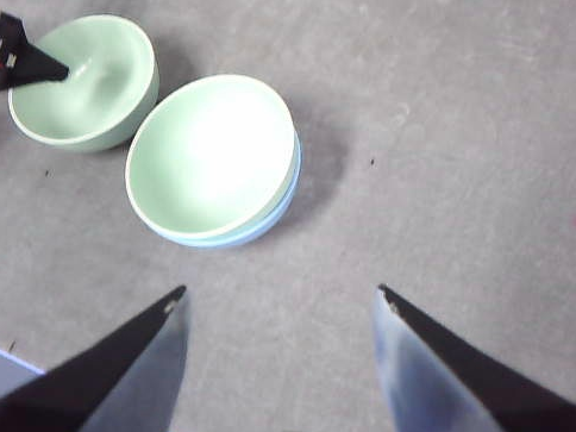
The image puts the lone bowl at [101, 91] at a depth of 20.6 inches.
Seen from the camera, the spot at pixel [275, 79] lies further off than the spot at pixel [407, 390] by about 15.2 inches.
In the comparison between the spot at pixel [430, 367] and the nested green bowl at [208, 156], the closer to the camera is the spot at pixel [430, 367].
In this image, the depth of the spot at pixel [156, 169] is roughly 16.8 inches.
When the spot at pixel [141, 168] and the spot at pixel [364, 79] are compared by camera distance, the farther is the spot at pixel [364, 79].
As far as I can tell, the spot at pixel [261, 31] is 20.5 inches from the camera.
